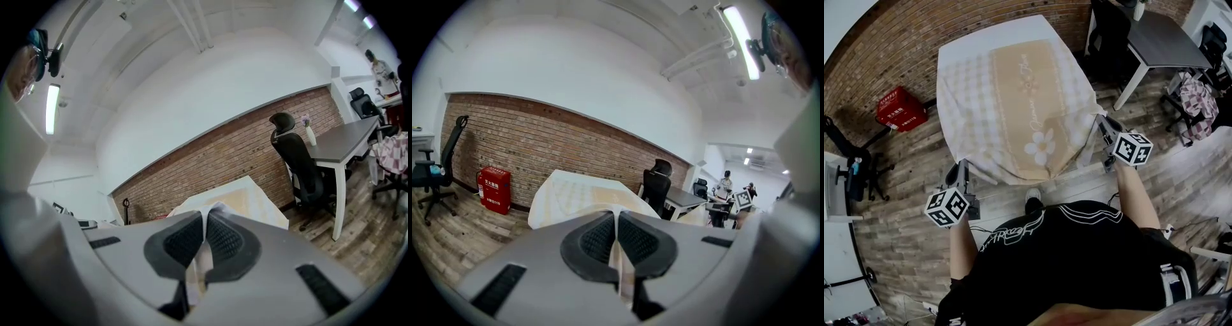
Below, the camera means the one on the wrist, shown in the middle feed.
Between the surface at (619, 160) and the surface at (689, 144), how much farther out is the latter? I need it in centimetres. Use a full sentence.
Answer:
The range offset of the surface at (689, 144) beyond the surface at (619, 160) is 51.5 cm.
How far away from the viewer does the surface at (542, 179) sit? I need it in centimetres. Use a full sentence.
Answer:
In this image, the depth of the surface at (542, 179) is roughly 103.1 cm.
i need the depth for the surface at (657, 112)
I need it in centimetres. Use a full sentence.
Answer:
The surface at (657, 112) appears at a camera distance of 142.2 cm.
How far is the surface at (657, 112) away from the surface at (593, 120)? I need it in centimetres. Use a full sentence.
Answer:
The real-world distance between the surface at (657, 112) and the surface at (593, 120) is approximately 104.8 cm.
